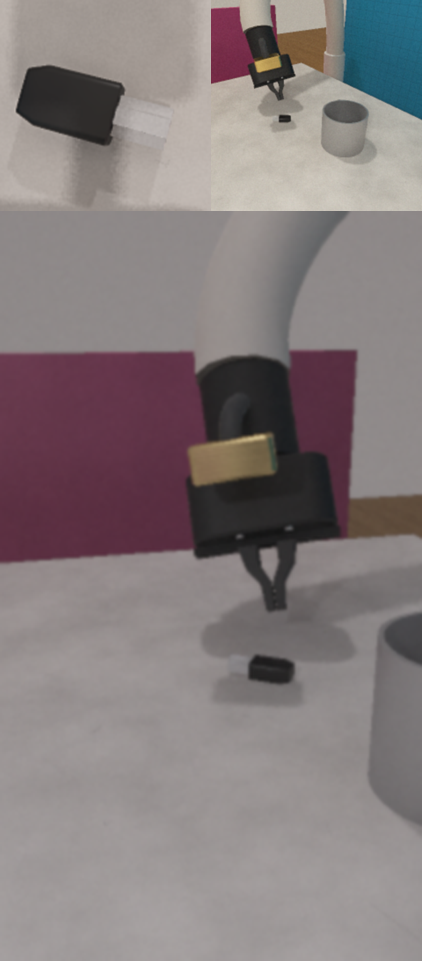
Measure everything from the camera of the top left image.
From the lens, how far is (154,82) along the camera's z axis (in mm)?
128

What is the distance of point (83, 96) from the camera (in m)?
0.117

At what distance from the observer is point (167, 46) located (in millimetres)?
128

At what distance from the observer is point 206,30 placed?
12.7 centimetres

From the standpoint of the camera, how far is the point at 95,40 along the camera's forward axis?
0.430 feet
